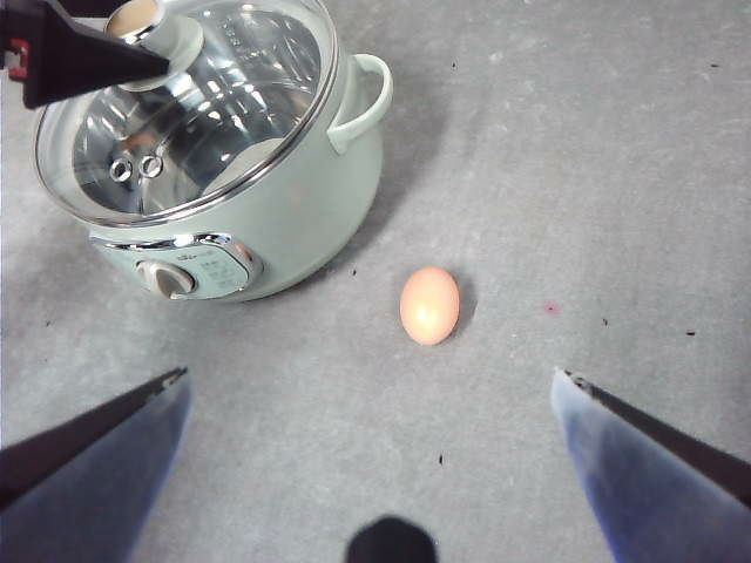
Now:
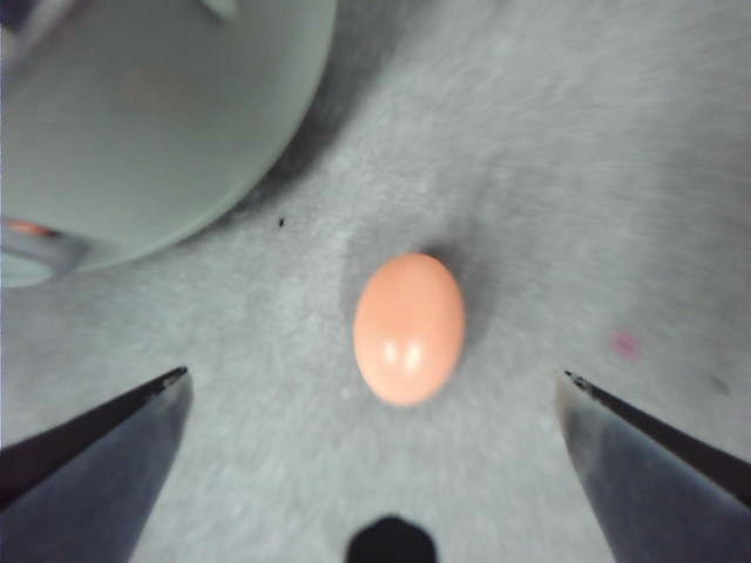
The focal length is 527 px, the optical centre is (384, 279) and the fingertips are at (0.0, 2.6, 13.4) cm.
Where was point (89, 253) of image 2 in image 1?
[264, 272]
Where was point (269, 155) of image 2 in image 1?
[349, 231]
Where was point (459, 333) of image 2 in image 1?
[457, 307]
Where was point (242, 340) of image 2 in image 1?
[334, 336]
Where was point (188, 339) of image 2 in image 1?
[302, 340]
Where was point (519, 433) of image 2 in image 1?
[498, 361]
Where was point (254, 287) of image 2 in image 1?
[340, 308]
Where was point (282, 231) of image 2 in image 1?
[355, 277]
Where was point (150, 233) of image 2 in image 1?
[293, 265]
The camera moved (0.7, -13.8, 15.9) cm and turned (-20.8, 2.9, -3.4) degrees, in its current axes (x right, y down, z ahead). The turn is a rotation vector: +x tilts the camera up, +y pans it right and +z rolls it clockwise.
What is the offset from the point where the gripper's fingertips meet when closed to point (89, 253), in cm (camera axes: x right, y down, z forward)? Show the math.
Same point in image 1: (264, 272)
Lens distortion: small
Without the rotation = (264, 272) rotated by (20.8, -2.9, 3.4) degrees = (231, 60)
Shift in y = 60 − 253 = -193 px
Pixels from centre = 60 − 279 = -219 px
Depth = (focal length × move down − pixels from centre × move ahead) ÷ shift = (527 × (-13.8) − (-219) × 15.9) ÷ (-193) = (-7272.6 − (-3482.1)) ÷ (-193) = -3790.5 ÷ (-193) = 19.6 cm
Right of the camera = (x − centre x) × depth ÷ focal length = (89 − 384) × 19.6 ÷ 527 = -11.0 cm
Down from the camera = (y − centre y) × depth ÷ focal length = (253 − 279) × 19.6 ÷ 527 = -1.0 cm
From the fingertips = (right, down, depth) − fingertips = (-11.0, -1.0, 19.6) − (0.0, 2.6, 13.4) = (-11.0, -3.6, 6.2) cm
If I closed now, would that point be between the fingertips? no
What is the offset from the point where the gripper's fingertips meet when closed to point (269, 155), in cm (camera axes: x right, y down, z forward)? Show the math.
Same point in image 1: (349, 231)
Lens distortion: small
Without the rotation = (349, 231) rotated by (20.8, -2.9, 3.4) degrees = (326, 18)
Shift in y = 18 − 155 = -137 px
Pixels from centre = 18 − 279 = -261 px
Depth = (focal length × move down − pixels from centre × move ahead) ÷ shift = (527 × (-13.8) − (-261) × 15.9) ÷ (-137) = (-7272.6 − (-4149.9)) ÷ (-137) = -3122.7 ÷ (-137) = 22.8 cm
Right of the camera = (x − centre x) × depth ÷ focal length = (269 − 384) × 22.8 ÷ 527 = -5.0 cm
Down from the camera = (y − centre y) × depth ÷ focal length = (155 − 279) × 22.8 ÷ 527 = -5.4 cm
From the fingertips = (right, down, depth) − fingertips = (-5.0, -5.4, 22.8) − (0.0, 2.6, 13.4) = (-5.0, -8.0, 9.4) cm
If I closed now, would that point be between the fingertips? no
